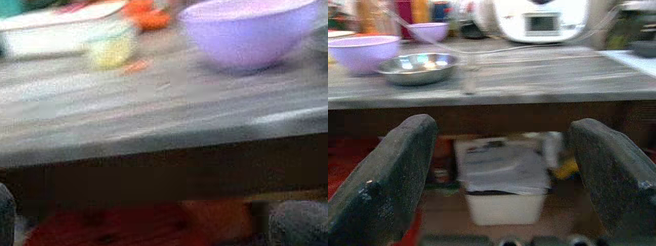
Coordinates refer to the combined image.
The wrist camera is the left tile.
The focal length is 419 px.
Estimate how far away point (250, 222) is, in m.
0.96
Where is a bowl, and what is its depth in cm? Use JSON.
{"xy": [251, 29], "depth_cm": 38.3}
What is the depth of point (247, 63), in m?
0.42
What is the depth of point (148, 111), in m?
0.38
